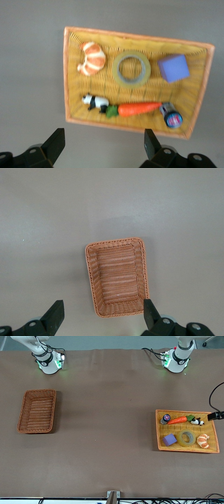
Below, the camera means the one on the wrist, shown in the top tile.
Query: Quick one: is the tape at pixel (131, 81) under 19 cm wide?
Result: Yep.
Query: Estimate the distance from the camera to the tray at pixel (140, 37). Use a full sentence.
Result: The tray at pixel (140, 37) appears at a camera distance of 34.9 cm.
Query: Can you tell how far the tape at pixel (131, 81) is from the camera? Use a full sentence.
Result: Measured from the camera, the tape at pixel (131, 81) is 41.1 cm away.
